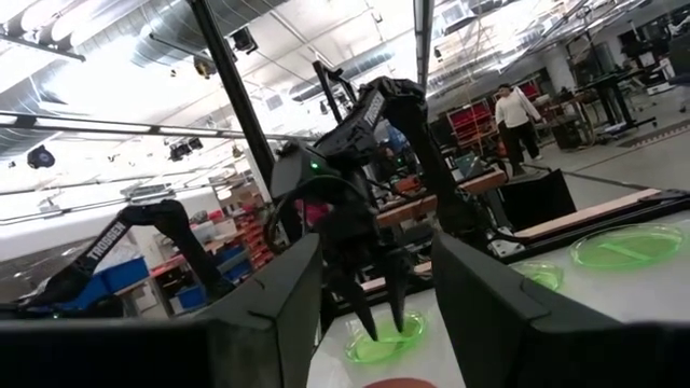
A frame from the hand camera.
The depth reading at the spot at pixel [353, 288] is 0.39 meters.
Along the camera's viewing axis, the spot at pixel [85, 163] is 4.60 meters out.
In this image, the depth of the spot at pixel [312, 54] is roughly 4.69 meters.
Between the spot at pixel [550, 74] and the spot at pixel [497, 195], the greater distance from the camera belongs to the spot at pixel [550, 74].
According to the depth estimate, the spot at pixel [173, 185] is 5.15 meters from the camera.
